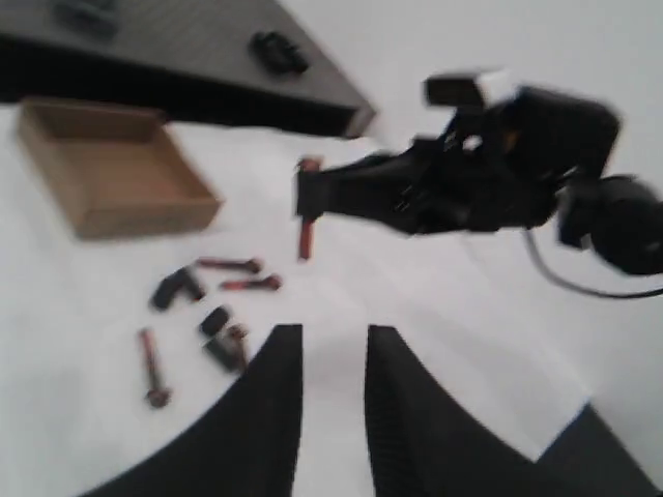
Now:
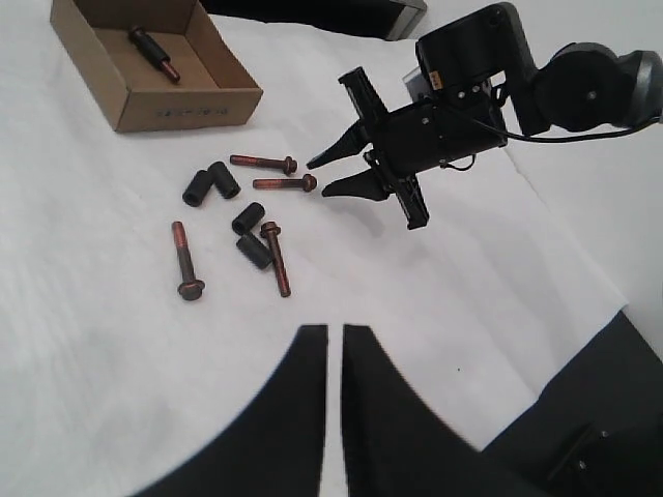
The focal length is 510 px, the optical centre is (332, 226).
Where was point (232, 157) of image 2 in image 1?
[197, 260]
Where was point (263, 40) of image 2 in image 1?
[225, 144]
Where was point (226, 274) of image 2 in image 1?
[192, 381]
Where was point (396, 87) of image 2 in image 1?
hidden
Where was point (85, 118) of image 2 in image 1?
[51, 231]
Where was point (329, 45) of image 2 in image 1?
[288, 144]
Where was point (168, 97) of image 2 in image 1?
[135, 208]
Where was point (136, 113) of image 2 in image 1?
[98, 223]
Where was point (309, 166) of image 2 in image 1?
[276, 264]
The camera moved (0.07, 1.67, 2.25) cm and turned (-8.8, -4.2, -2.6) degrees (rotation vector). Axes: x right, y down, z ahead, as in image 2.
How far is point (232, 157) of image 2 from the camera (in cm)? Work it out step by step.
In image 1: (197, 260)
Lens distortion: small
Corrected for the turn = (197, 260) rotated by (8.8, 4.2, 2.6) degrees = (236, 176)
Parallax in y = 176 − 157 = 19 px
Pixels from centre = 176 − 226 = -50 px
Depth = (focal length × move down − pixels from centre × move ahead) / parallax = (510 × 1.67 − (-50) × 2.25) / 19 = (851.7 − (-112.5)) / 19 = 964.2 / 19 = 50.7 cm
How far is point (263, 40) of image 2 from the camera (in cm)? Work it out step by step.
In image 1: (225, 144)
Lens distortion: small
Corrected for the turn = (225, 144) rotated by (8.8, 4.2, 2.6) degrees = (266, 58)
Parallax in y = 58 − 40 = 18 px
Pixels from centre = 58 − 226 = -168 px
Depth = (focal length × move down − pixels from centre × move ahead) / parallax = (510 × 1.67 − (-168) × 2.25) / 18 = (851.7 − (-378)) / 18 = 1229.7 / 18 = 68.3 cm
